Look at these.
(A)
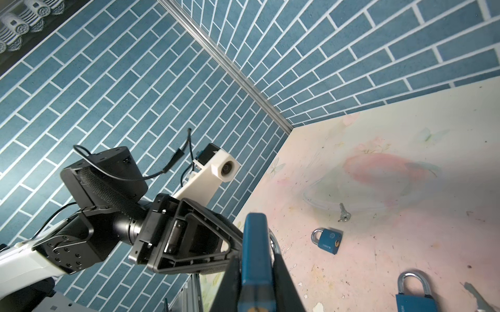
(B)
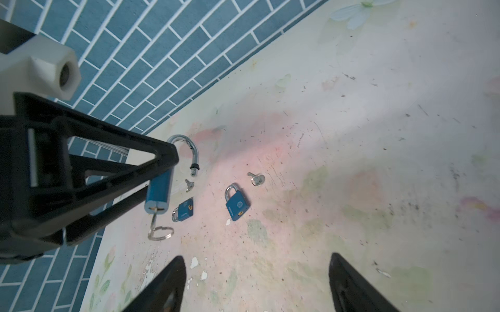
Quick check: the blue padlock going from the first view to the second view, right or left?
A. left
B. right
A.
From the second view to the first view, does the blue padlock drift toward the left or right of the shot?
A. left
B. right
B.
